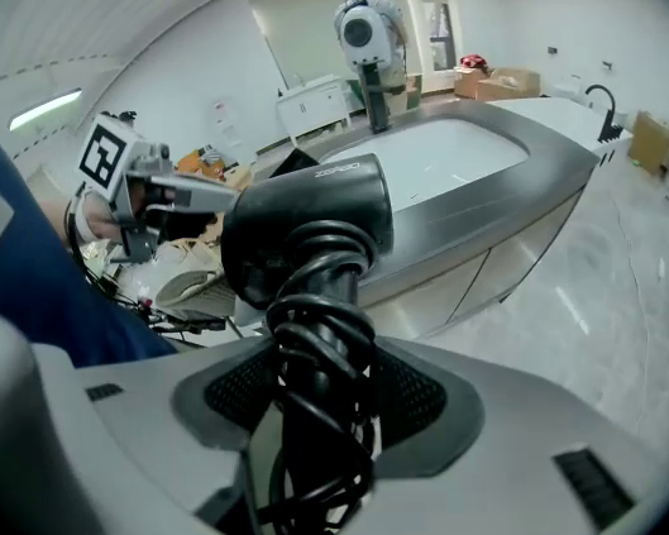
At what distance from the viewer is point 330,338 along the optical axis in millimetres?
95

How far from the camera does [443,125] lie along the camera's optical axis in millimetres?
402

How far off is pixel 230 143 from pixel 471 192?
12.103 feet

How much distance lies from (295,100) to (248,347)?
3269 mm

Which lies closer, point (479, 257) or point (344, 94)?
point (479, 257)

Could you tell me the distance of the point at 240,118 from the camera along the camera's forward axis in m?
2.383

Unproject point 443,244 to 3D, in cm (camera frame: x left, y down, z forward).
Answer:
(-13.0, -2.5, 21.0)

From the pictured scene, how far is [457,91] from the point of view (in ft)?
7.395

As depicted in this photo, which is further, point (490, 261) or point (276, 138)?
point (276, 138)

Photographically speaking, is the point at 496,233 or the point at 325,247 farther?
the point at 496,233

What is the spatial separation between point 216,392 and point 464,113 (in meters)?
0.744

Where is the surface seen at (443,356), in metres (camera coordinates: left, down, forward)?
(-0.049, 0.041, 0.078)

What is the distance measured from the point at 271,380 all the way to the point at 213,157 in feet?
12.475

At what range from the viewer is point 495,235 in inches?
8.86

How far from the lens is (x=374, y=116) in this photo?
420 millimetres

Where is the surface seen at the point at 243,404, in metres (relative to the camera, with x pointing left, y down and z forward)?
(0.041, 0.065, 0.075)

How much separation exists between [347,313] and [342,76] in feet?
12.668

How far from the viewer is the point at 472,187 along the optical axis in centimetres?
24.4

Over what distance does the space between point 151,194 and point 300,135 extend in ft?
10.845

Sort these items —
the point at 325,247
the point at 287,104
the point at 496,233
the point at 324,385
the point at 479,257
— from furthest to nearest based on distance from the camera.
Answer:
the point at 287,104 → the point at 479,257 → the point at 496,233 → the point at 325,247 → the point at 324,385

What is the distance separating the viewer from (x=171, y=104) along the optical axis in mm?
1795

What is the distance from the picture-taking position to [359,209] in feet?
0.366

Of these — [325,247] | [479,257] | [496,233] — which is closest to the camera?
[325,247]
